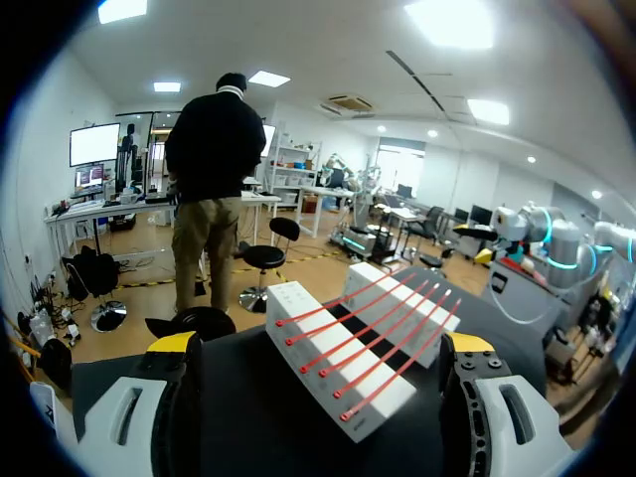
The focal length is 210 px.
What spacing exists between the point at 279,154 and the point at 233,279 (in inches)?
133.30

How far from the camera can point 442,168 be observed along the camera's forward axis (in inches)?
179.28

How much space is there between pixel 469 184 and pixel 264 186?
16.100ft

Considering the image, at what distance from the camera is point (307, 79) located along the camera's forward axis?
2655 millimetres

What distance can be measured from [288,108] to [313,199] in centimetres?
230.1

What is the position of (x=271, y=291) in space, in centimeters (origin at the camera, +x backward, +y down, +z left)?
(-34.4, 7.8, 8.6)

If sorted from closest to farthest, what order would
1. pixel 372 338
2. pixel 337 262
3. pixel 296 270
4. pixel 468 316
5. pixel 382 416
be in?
pixel 382 416, pixel 372 338, pixel 468 316, pixel 296 270, pixel 337 262

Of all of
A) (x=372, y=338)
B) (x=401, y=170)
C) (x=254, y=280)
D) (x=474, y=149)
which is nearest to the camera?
(x=372, y=338)

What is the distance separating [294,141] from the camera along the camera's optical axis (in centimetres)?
450.6

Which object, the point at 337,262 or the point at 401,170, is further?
the point at 401,170

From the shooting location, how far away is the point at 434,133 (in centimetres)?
374.0

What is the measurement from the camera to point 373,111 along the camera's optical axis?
12.327 feet

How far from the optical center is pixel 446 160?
4421 mm

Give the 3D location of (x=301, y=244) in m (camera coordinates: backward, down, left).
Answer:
(-2.953, -0.012, 0.298)

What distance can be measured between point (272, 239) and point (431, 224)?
2.413 meters

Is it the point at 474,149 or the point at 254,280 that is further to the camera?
the point at 474,149

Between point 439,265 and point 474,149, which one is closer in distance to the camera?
point 439,265

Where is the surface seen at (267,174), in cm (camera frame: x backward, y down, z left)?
(-442.6, -160.3, 123.3)

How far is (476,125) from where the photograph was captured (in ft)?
8.080

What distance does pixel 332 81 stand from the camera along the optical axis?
2.632 metres

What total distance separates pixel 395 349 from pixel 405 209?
276.7cm

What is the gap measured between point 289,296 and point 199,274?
5.928 feet

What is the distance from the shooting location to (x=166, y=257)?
72.96 inches
